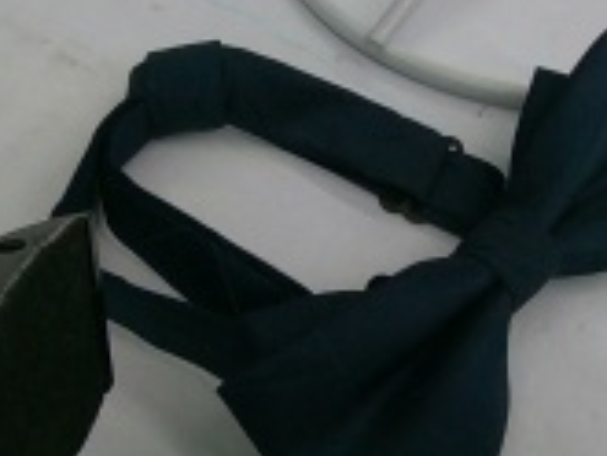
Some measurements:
Q: Report the point-to-point distance between point <498, 101> and point <277, 365>. Answer in cm. Round it. Answer in JSON.
A: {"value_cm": 10}
Q: Point <156, 16> to point <296, 255>, how far? Answer in cm. Round it. Answer in JSON.
A: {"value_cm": 8}
Q: What's the spatial distance between point <355, 182> and point <288, 9>? Answer in cm. Round it. Answer in JSON.
A: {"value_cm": 6}
Q: From this vantage point, how far off is point <156, 16>? Answer in cm. Round it. Answer in JSON.
A: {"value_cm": 21}
Q: Along the optical axis, what's the offset from point <296, 255> to point <288, 9>? Answer in cm. Round it. Answer in JSON.
A: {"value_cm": 4}
Q: I want to know how far point <498, 101> is from the camera. Answer in cm. Round it. Answer in JSON.
A: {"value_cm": 20}
Q: Point <531, 273> is how far from the camera? Answer in cm. Round it. Answer in JSON.
A: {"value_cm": 15}
